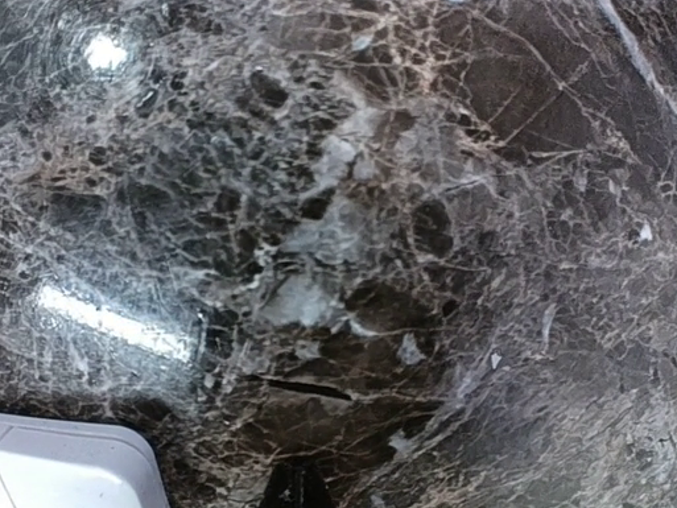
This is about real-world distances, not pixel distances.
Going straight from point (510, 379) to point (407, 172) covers 5.0 centimeters.
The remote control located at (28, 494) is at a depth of 7.5 centimeters.
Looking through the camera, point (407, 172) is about 8.1 centimeters away.
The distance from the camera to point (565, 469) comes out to 10.0 centimeters.
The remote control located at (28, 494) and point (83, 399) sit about 2.7 centimeters from each other.
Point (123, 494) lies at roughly 7.5 centimeters from the camera.
